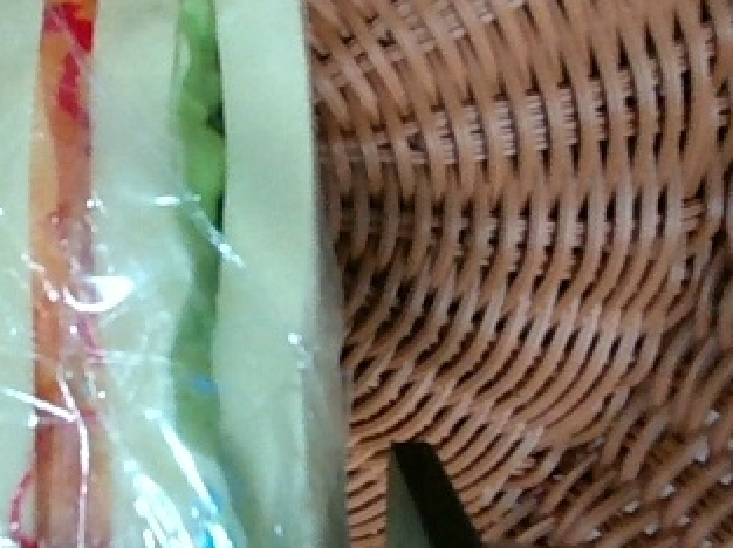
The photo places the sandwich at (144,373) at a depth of 112 mm.
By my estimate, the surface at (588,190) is 164 mm from the camera.
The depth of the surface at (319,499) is 120 mm.
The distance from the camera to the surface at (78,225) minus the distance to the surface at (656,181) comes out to -49 mm.
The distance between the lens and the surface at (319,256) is 128 mm.
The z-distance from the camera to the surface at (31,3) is 122 mm.
